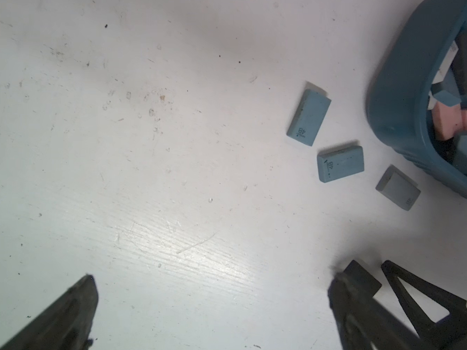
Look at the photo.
[request] Judging by the picture, is the grey eraser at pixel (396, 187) right of the gripper or left of it?
[reply] Right.
[request] Would the gripper fingertips undershoot the grey eraser given a forward move of 4 in?
[reply] Yes.
